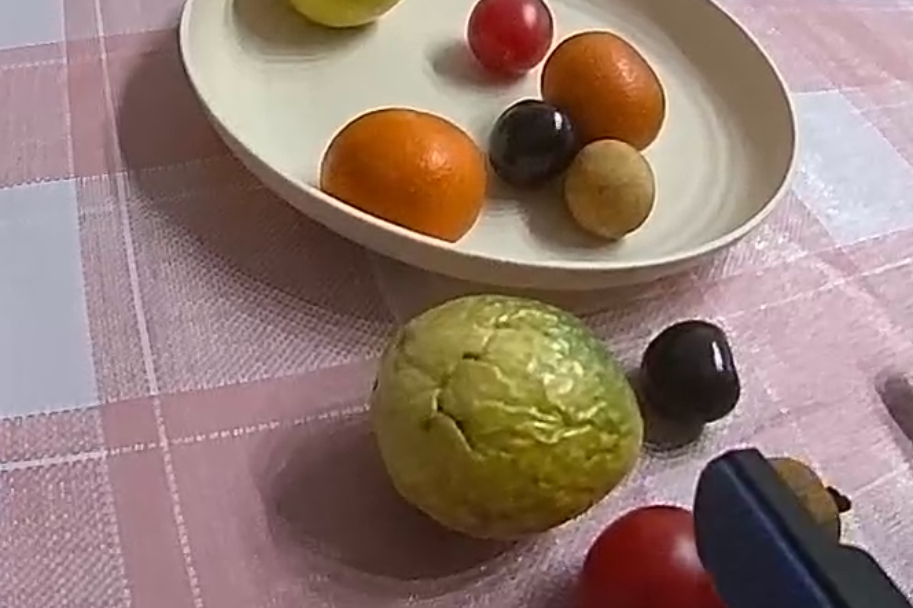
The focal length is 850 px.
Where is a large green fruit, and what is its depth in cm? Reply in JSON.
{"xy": [503, 417], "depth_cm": 14.0}
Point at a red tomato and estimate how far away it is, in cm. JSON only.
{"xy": [648, 603], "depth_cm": 13.5}
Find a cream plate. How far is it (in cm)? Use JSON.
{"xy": [282, 83], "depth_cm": 26.9}
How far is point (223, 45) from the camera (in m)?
0.269
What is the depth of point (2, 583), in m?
0.148
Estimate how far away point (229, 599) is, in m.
0.153
